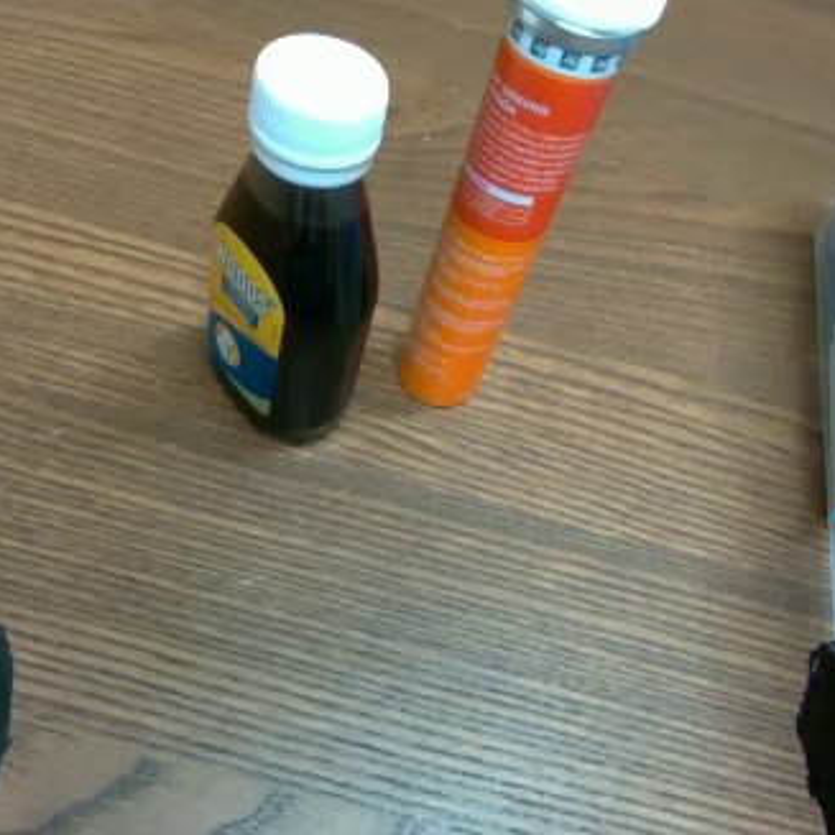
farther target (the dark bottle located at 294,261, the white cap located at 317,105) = dark bottle
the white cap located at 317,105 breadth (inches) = 1
